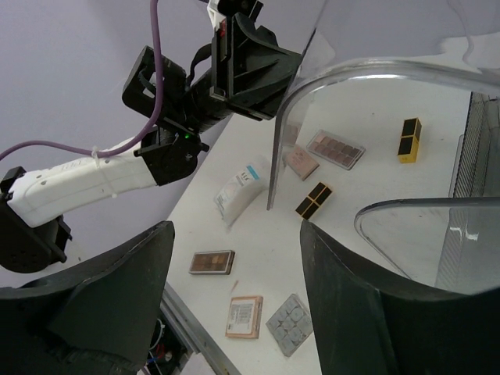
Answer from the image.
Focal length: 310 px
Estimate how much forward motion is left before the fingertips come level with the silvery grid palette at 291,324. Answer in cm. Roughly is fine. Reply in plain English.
The forward distance from the fingertips along the tool axis to the silvery grid palette at 291,324 is 6 cm.

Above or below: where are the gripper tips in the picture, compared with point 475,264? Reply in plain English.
The gripper tips appear above point 475,264 in the picture.

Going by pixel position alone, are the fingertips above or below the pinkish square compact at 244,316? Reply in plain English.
In the 2D image, the fingertips are above the pinkish square compact at 244,316.

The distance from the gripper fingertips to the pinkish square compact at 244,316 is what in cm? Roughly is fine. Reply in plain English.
Measured from the fingertips, the pinkish square compact at 244,316 is 45 cm away.

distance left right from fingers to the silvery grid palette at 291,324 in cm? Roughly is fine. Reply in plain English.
To line the gripper up with the silvery grid palette at 291,324, it needs to move 7 cm to the right.

